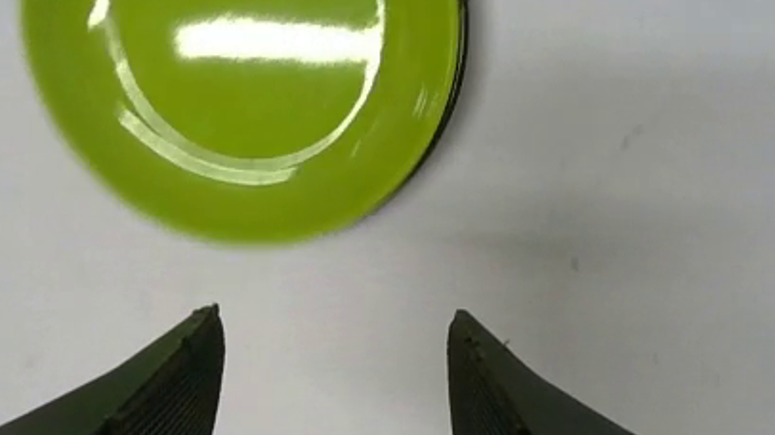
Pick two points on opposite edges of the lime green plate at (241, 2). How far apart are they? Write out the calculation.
Real size ≈ 15.3 cm
Edge pixels: (20, 8), (464, 8)
Size in pixels = 464 - 20 = 444 px
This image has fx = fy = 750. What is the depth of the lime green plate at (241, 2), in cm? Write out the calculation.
Distance = focal length · real size / size in pixels = 750 · 15.3 / 444 = 25.8 cm
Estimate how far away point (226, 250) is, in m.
0.301
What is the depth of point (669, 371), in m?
0.277
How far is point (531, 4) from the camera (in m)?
0.244
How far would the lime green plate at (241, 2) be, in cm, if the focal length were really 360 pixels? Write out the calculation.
Distance = focal length · real size / size in pixels = 360 · 15.3 / 444 = 12.4 cm
